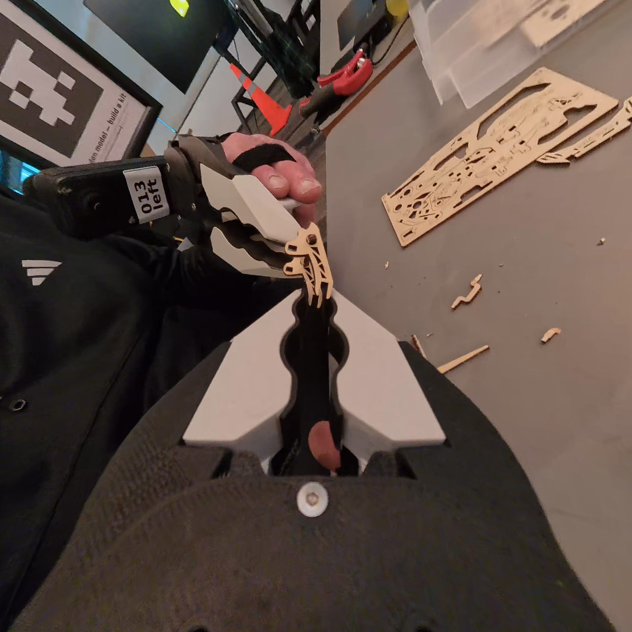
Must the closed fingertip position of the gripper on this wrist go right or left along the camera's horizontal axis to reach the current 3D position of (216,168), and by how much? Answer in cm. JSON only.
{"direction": "left", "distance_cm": 6.3}

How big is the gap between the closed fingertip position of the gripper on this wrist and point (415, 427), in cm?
9.9

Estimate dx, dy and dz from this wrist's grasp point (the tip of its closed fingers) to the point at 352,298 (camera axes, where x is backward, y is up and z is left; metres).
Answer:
(-0.143, 0.005, -0.040)

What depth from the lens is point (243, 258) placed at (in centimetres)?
18.2

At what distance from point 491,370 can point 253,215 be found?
18.2 centimetres

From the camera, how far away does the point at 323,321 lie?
0.136m

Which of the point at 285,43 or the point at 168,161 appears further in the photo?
the point at 285,43

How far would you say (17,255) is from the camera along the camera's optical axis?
0.225m

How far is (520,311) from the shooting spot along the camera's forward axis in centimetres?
17.8

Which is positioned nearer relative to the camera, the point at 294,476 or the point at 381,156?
the point at 294,476

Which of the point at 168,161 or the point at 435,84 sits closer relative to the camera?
the point at 168,161

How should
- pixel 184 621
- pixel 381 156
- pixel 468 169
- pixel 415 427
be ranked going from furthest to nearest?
pixel 381 156 > pixel 468 169 > pixel 415 427 > pixel 184 621

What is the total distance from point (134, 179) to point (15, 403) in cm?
17.7

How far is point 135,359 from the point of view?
0.789ft

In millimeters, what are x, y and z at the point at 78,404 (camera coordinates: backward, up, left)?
(-200, -66, 179)

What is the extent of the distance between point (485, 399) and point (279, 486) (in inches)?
6.71

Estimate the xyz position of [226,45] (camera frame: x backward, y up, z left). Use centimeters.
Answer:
(-276.8, 282.7, 93.3)

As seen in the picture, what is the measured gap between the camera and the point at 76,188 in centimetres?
17.0

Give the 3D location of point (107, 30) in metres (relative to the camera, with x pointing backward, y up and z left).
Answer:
(-3.204, 3.454, 2.516)

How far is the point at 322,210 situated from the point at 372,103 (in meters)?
1.052

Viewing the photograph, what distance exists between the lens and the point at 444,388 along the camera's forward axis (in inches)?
3.04

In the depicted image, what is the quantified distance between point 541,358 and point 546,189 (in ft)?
0.423

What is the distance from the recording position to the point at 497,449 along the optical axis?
0.062m

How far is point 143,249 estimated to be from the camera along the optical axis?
35.0 cm

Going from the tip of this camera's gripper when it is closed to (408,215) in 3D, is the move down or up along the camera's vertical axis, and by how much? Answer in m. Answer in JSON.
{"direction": "up", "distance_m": 0.090}

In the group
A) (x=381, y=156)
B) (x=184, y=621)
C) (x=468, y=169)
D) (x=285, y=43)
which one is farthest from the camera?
(x=285, y=43)

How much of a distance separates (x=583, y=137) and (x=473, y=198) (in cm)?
7.3
